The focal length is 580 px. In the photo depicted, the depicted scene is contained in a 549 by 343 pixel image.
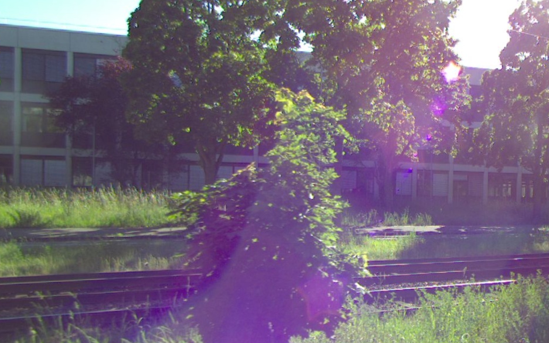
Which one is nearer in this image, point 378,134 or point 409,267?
point 409,267

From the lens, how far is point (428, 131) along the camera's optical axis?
106ft

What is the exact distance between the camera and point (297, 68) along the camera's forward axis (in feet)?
49.4

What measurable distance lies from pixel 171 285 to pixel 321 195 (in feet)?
21.7

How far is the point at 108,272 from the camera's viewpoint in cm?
1181

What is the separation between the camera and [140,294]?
9.76 meters

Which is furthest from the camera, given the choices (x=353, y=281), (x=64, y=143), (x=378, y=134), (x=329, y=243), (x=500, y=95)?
(x=64, y=143)

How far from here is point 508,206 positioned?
38776mm

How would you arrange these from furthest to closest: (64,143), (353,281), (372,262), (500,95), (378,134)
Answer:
(64,143)
(500,95)
(378,134)
(372,262)
(353,281)

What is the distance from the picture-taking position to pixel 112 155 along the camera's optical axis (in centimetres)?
4187

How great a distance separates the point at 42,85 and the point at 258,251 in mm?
49977

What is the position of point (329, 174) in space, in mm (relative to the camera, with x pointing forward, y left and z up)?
(4082, -394, -23)

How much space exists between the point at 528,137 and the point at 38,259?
93.6 ft

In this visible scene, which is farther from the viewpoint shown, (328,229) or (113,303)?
(113,303)

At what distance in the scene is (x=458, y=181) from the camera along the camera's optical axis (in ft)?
197

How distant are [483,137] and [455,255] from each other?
77.8 ft

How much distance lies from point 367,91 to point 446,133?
15625 millimetres

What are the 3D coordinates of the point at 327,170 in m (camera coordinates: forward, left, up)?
(4.24, -0.40, 0.01)

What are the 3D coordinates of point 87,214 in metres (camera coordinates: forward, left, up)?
(25.62, 7.47, -1.75)

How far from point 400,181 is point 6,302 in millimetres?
45568

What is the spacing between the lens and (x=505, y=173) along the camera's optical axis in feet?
174

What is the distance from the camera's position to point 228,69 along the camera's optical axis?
14.7m

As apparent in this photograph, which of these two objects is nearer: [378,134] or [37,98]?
[378,134]
